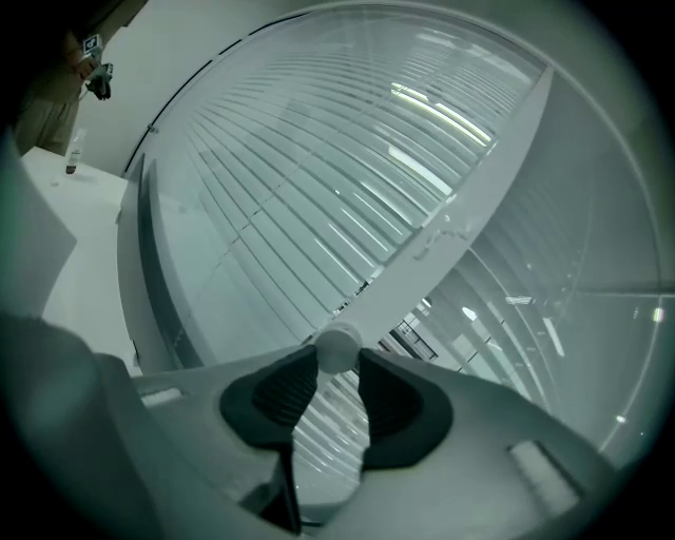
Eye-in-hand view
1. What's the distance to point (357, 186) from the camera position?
roughly 6.0 inches
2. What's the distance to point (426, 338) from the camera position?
roughly 5.1 inches
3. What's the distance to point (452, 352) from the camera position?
roughly 4.8 inches
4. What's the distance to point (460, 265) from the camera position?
roughly 4.8 inches
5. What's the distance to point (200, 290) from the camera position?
roughly 7.0 inches
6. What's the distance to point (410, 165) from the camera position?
roughly 5.6 inches
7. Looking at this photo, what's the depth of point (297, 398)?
roughly 3.1 inches
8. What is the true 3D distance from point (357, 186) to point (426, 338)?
roughly 6.5 inches
